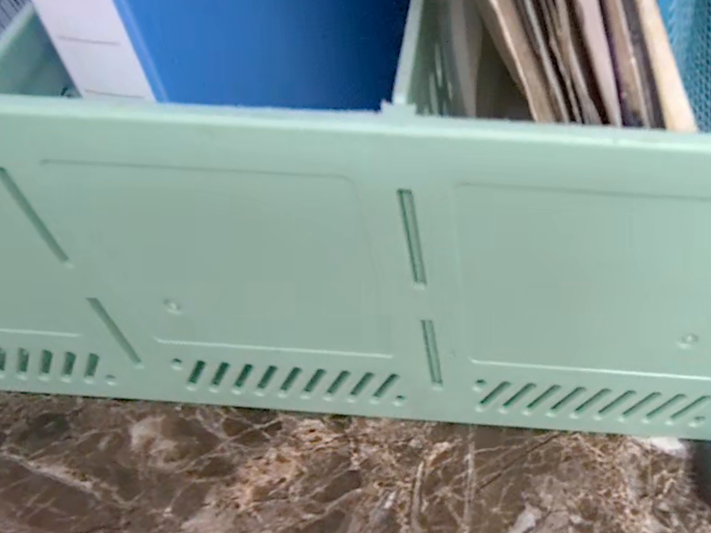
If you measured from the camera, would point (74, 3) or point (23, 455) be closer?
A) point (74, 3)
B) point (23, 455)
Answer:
A
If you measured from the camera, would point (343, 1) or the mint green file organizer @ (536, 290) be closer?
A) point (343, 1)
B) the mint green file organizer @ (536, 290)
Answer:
B
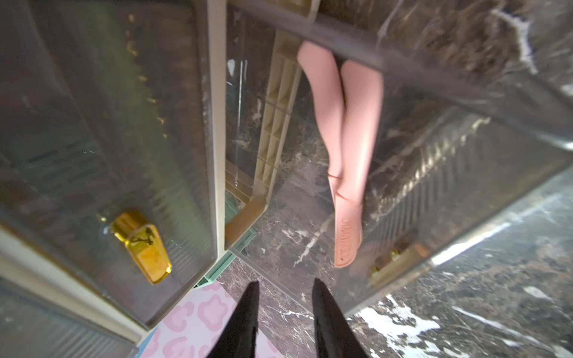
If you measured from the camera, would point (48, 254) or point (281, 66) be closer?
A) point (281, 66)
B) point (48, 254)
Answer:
B
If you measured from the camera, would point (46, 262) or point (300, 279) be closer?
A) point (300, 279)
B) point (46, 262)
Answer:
B
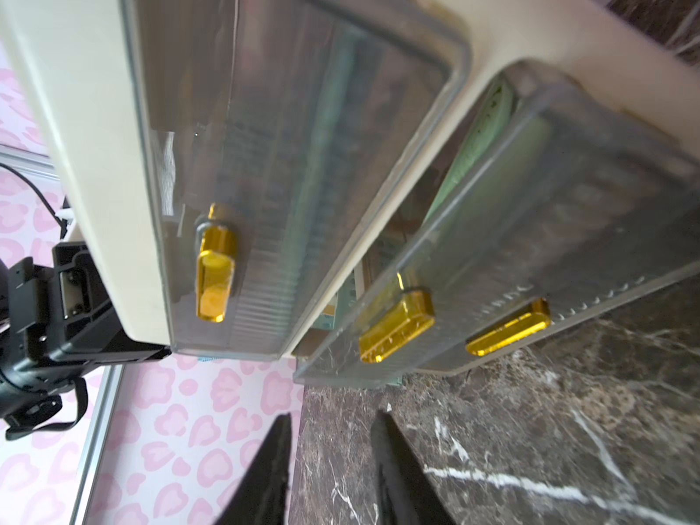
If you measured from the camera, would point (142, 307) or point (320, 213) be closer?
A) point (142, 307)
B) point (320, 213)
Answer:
B
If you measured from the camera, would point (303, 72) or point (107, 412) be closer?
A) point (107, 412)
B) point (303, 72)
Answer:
B
